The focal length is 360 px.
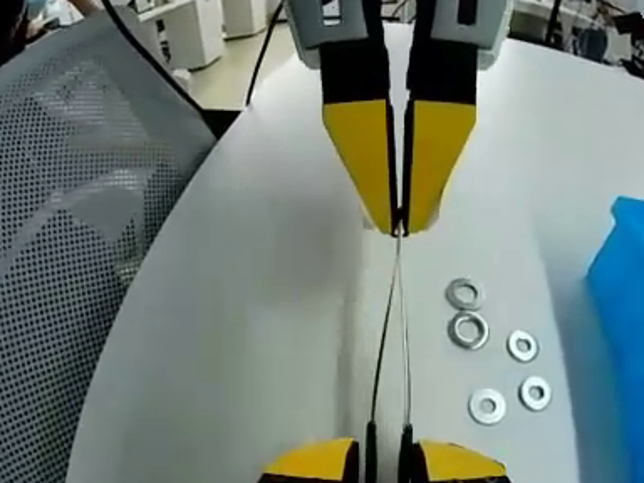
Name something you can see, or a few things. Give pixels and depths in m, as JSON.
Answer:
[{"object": "blades", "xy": [381, 351], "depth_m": 0.146}]

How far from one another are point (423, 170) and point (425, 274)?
7.6cm

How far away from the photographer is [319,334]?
0.508ft

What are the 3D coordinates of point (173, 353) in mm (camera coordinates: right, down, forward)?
(-74, 51, 155)

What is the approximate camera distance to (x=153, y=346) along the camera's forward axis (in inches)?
6.23

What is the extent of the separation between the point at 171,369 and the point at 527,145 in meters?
0.300

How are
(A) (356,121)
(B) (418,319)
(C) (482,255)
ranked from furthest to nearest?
(C) (482,255) > (B) (418,319) > (A) (356,121)

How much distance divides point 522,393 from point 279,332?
111 mm

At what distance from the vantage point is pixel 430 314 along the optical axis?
6.13 inches

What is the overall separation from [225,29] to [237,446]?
418.8 centimetres

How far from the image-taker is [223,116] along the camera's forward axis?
2.630 feet

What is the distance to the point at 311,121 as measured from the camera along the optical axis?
0.975 feet

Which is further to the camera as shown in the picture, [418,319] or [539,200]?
[539,200]

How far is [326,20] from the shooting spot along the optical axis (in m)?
0.102

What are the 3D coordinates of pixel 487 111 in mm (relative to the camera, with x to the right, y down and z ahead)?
(152, -130, 300)

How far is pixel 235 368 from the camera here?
0.482 feet

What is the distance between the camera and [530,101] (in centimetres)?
32.3

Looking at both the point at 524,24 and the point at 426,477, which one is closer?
the point at 426,477
